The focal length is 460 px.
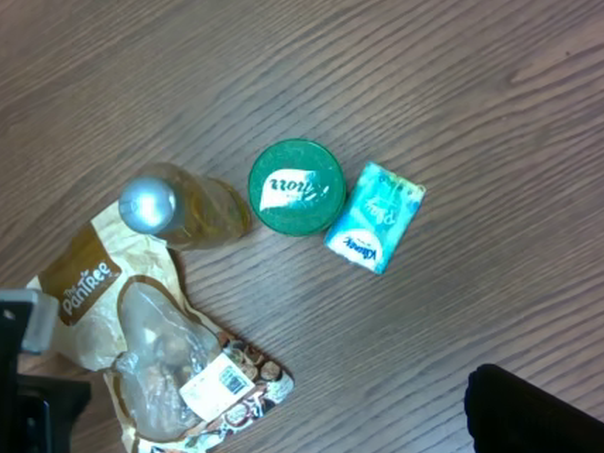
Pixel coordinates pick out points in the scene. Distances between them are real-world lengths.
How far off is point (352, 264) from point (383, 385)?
0.335 ft

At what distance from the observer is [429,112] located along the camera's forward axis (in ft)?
1.255

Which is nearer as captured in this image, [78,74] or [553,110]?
[553,110]

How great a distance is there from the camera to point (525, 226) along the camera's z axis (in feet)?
1.242

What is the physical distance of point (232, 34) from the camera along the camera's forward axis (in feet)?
1.288

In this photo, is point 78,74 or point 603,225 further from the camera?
point 78,74

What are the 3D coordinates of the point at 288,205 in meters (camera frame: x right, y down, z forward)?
(-0.010, -0.014, 0.301)

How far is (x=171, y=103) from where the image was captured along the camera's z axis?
0.397m

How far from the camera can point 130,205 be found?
229mm

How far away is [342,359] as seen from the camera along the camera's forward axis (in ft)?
1.274

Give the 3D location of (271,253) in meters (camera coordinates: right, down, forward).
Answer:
(-0.027, 0.023, 0.391)

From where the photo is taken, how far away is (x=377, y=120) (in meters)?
0.385

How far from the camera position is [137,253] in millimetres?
359

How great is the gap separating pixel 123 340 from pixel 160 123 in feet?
0.629

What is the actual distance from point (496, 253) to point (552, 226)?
46 mm

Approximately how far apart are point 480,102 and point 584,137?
8.1 centimetres

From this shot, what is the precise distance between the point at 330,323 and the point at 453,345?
0.321ft

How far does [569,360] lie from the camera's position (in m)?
0.378

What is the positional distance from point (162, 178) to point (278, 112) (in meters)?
0.181

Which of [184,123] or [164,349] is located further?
[184,123]

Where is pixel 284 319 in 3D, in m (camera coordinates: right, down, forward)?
(-0.016, 0.079, 0.391)
